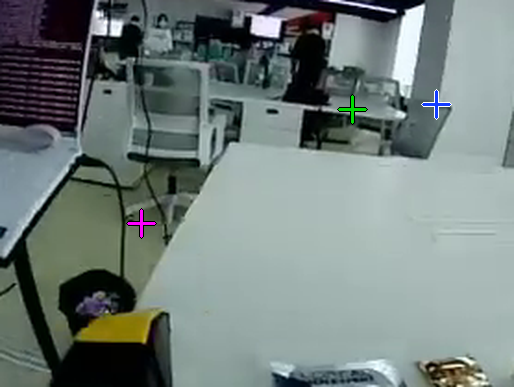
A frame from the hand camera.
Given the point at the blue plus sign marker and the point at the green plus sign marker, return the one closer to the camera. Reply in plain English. Between the point at the blue plus sign marker and the point at the green plus sign marker, the one closer to the camera is the point at the blue plus sign marker.
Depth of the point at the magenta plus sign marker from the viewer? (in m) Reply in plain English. Looking through the camera, the point at the magenta plus sign marker is about 2.37 meters away.
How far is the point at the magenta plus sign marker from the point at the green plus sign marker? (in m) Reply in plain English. In the real scene, the point at the magenta plus sign marker and the point at the green plus sign marker are separated by 1.64 meters, point to point.
